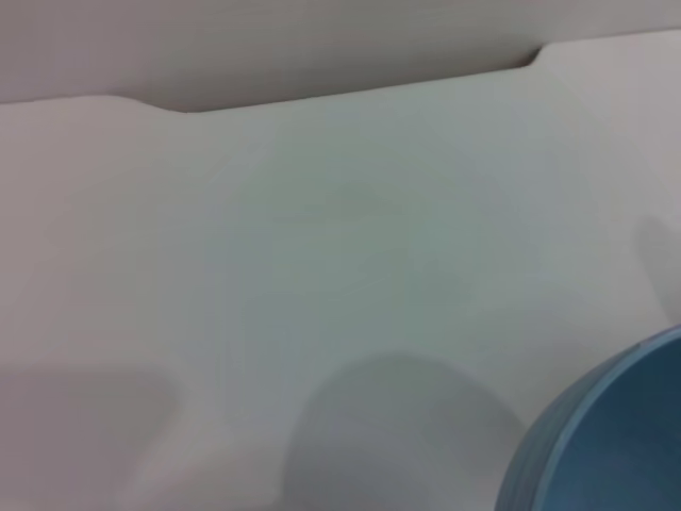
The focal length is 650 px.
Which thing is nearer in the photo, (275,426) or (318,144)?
(275,426)

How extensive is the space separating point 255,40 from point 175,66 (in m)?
0.054

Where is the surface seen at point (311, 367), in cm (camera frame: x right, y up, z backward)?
(-1.1, -5.4, -32.1)

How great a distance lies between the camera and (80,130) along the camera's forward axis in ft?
1.219

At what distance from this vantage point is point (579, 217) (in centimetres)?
44.5

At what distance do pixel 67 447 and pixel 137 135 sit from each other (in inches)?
7.30

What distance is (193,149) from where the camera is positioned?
384 mm

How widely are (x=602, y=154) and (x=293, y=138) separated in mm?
247

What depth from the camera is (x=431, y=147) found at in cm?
44.0

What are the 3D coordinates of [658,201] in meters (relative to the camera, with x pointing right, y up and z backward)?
(0.240, 0.042, -0.485)

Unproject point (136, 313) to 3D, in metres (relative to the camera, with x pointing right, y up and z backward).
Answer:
(-0.096, -0.027, -0.317)

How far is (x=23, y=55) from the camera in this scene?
368 millimetres

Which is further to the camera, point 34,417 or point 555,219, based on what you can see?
point 555,219

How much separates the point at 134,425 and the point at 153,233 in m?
0.105

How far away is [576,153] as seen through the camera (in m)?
0.487

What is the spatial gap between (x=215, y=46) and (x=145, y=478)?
26.4 centimetres

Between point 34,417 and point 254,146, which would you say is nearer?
point 34,417

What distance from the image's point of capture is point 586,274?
1.365 feet

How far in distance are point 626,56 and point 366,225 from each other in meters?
0.365

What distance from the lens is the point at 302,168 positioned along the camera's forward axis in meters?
0.395

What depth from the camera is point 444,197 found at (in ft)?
1.364
